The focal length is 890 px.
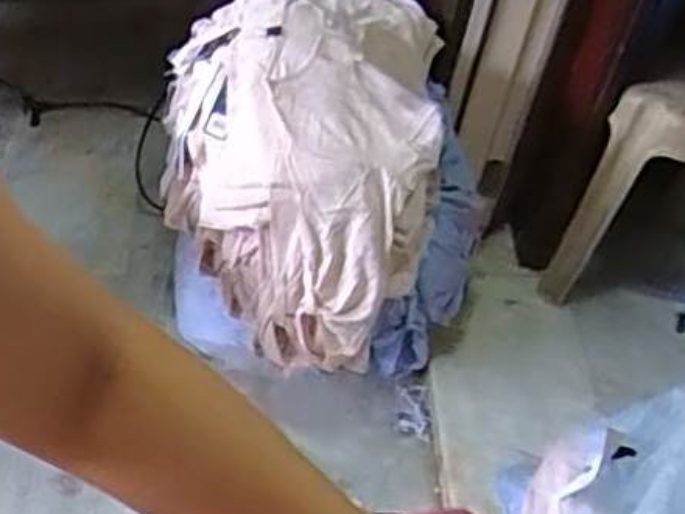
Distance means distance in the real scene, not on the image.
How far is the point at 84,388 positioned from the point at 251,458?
86 millimetres

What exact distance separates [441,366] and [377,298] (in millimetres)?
363

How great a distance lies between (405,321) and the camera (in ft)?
5.080

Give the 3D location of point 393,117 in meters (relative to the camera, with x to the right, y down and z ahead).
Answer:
(0.066, -0.207, 1.423)

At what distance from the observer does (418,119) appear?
1422 millimetres

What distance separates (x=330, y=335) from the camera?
1.424 metres

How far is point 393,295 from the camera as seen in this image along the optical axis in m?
1.467

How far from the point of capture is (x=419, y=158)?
1410 mm

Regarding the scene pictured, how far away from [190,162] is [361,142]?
0.284m

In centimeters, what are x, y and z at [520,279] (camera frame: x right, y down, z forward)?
(34.1, 5.4, 187.4)

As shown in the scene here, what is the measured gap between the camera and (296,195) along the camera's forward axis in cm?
136.6

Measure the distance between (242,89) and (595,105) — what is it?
0.693 meters

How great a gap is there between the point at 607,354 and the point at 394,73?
70.0cm

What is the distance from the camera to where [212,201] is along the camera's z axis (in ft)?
4.654

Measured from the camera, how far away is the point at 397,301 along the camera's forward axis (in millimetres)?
1522

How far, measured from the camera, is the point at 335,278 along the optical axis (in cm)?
139.9

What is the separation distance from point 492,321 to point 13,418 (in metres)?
1.514

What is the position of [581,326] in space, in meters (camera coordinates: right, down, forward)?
(0.444, 0.142, 1.810)
